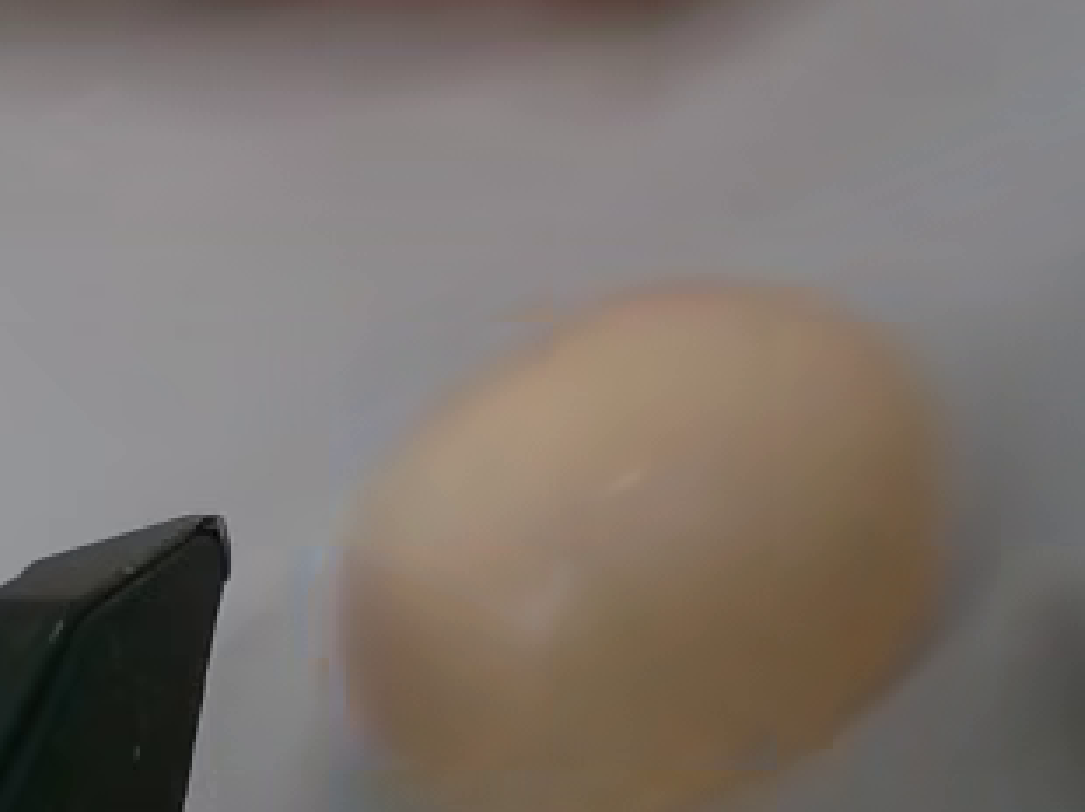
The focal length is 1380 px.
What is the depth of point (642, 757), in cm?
9.6
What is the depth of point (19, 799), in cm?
6.5
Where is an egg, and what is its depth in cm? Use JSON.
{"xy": [642, 568], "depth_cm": 9.1}
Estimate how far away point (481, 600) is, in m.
0.09
